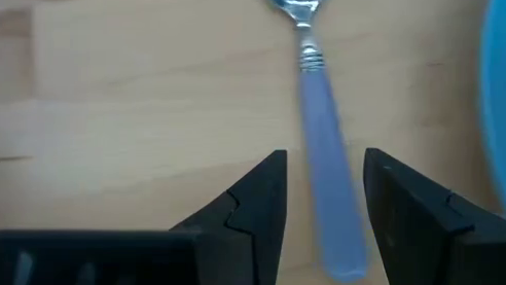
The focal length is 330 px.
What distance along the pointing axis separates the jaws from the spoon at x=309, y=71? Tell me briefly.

The approach-axis offset between the TCP and the spoon at x=309, y=71 is 5.3 centimetres.

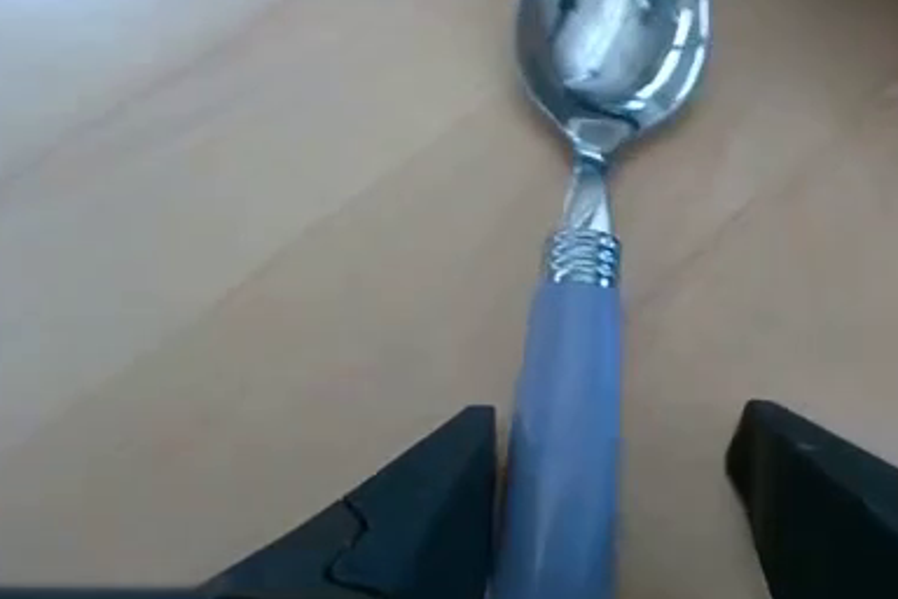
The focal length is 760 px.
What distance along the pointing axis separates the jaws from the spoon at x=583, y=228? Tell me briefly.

The approach-axis offset between the TCP and the spoon at x=583, y=228 is 2.3 centimetres.

